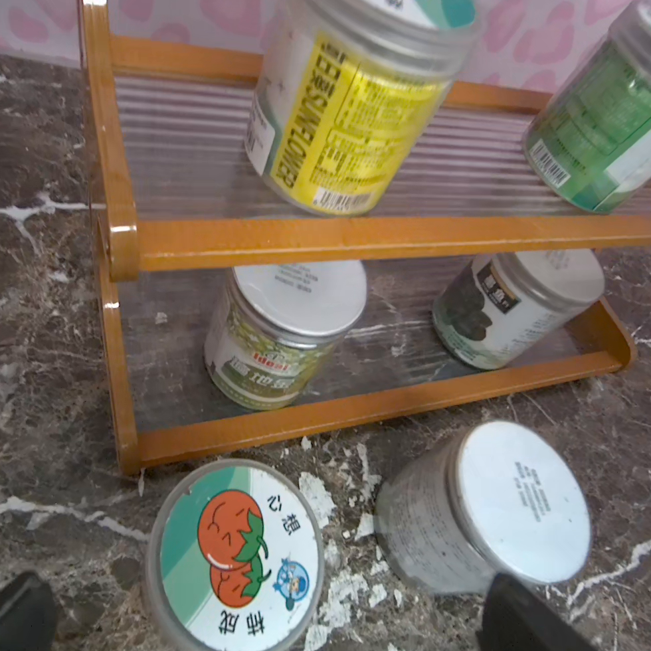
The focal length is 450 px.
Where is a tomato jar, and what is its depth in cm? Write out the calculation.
Location: (236, 539)
Opposite edges: (147, 548), (324, 578)
Apparent size = √((324 − 147)² + (578 − 548)²) = 180 px
Actual size ≈ 8.2 cm
Depth = focal length × actual size / apparent size = 450 × 8.2 / 180 = 20.5 cm
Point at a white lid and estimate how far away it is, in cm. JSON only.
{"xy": [519, 489], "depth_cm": 24.9}
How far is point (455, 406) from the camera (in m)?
0.391
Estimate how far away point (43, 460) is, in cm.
28.1
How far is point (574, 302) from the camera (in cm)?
31.8
